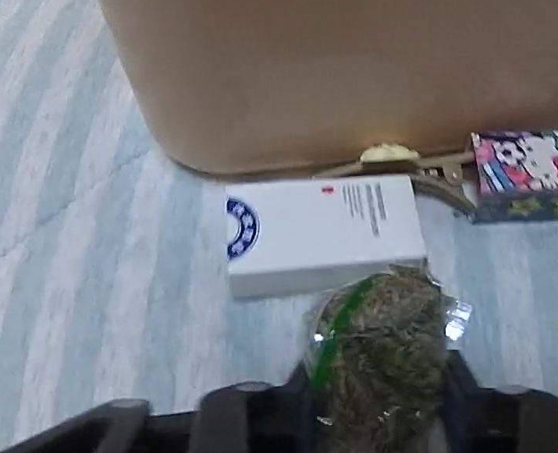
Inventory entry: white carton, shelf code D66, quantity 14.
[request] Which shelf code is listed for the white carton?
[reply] The shelf code listed for the white carton is D66.
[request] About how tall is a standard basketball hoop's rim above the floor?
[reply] 10 feet, or about 3.05 metres
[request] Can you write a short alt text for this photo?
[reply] A robot gripper is next to a clear bag of dried greenish-brown material, with small boxes and a beige container nearby.
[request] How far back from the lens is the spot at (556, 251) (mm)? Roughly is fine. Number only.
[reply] 178
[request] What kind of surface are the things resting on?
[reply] They are resting on a surface with pale blue and white stripes.
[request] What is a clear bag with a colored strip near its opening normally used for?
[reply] Storing small or loose items
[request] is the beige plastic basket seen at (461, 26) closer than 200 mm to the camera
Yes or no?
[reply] Yes
